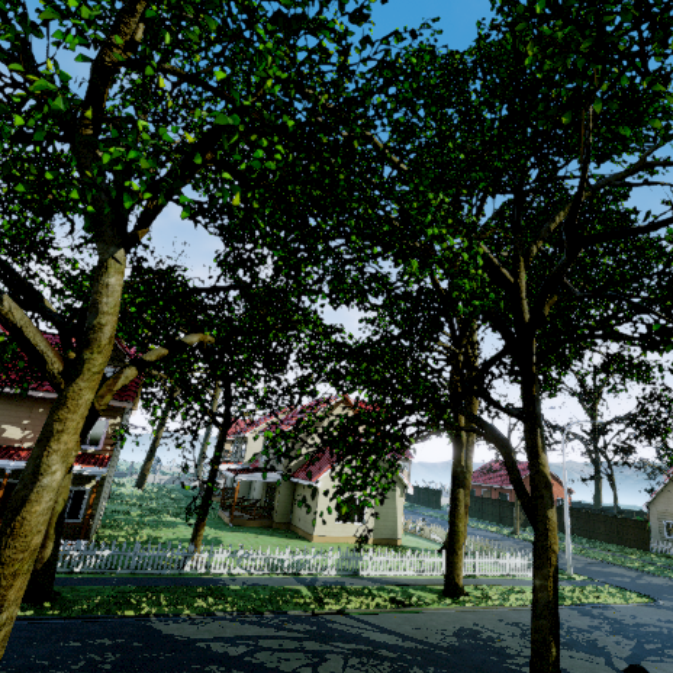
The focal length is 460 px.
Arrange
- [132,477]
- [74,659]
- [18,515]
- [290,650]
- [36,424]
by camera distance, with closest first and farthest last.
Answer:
[18,515]
[74,659]
[290,650]
[36,424]
[132,477]

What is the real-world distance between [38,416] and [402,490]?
21227 millimetres

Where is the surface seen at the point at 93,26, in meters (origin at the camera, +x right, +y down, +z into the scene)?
(-5.27, -6.81, 9.87)

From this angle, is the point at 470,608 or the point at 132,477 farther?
the point at 132,477

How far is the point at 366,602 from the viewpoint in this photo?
18.6 meters

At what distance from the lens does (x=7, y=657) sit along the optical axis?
475 inches

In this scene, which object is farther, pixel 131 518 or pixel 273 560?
pixel 131 518

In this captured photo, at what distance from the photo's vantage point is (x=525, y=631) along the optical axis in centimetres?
1679

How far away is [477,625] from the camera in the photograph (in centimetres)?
1703

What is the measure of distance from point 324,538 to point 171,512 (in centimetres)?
1256

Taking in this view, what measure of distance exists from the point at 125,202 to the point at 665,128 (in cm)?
1043

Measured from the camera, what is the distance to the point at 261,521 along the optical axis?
33957mm

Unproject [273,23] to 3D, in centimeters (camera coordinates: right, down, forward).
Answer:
(-49, -248, 346)

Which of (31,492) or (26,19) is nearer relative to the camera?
(26,19)

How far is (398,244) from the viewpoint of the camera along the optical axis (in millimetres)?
9733

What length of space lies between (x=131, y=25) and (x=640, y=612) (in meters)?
27.2

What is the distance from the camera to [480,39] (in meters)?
12.5

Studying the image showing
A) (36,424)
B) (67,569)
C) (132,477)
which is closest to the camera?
(67,569)

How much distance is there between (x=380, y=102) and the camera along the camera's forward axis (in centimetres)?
795

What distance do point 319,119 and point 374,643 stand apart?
47.8 ft

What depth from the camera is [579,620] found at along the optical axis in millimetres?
18723

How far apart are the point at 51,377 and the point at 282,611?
1282 cm

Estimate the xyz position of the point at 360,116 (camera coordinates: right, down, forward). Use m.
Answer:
(0.47, -4.19, 8.35)
